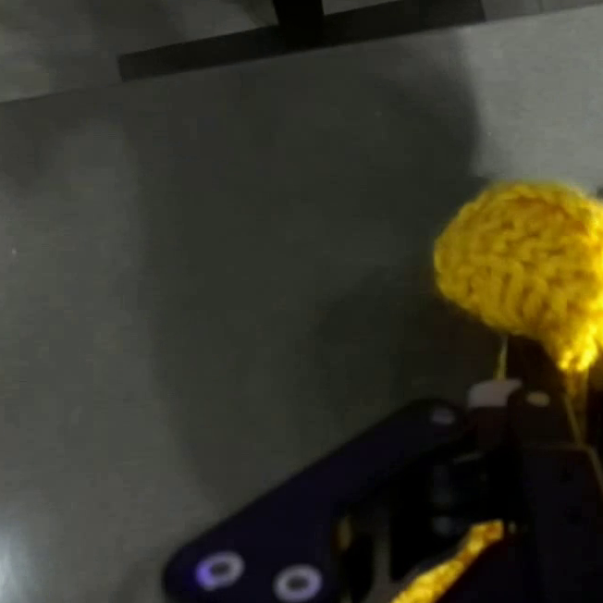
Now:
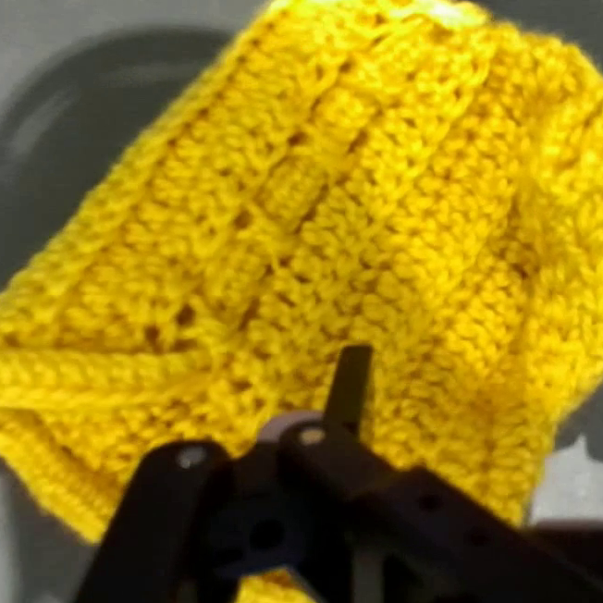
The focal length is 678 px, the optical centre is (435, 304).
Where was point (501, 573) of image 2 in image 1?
on the gripper
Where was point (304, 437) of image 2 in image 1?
on the gripper
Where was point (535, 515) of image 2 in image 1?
out of view
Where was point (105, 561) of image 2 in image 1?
on the gripper
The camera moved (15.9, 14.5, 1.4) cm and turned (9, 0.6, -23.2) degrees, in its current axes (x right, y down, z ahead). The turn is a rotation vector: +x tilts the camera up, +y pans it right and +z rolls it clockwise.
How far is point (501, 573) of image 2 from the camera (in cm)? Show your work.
In image 1: it moves with the camera, so can't triangulate
Estimated depth ≈ 7.8 cm
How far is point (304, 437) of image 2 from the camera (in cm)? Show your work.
In image 1: it moves with the camera, so can't triangulate
Estimated depth ≈ 11.3 cm
